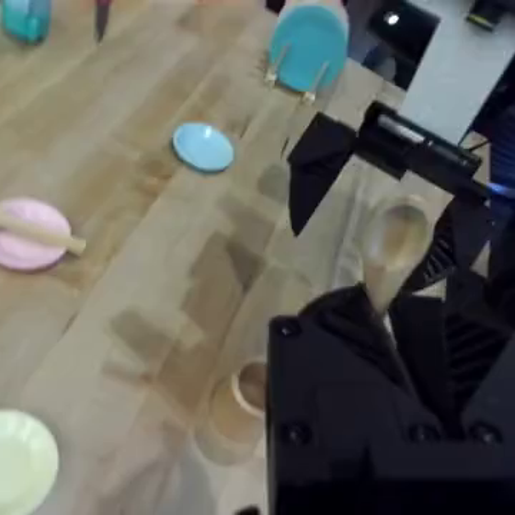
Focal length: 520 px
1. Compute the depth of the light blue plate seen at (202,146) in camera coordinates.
It's about 66.8cm away.
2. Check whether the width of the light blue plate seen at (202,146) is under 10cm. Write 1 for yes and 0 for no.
1
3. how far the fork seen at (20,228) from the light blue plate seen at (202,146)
Somewhere around 26.2cm.
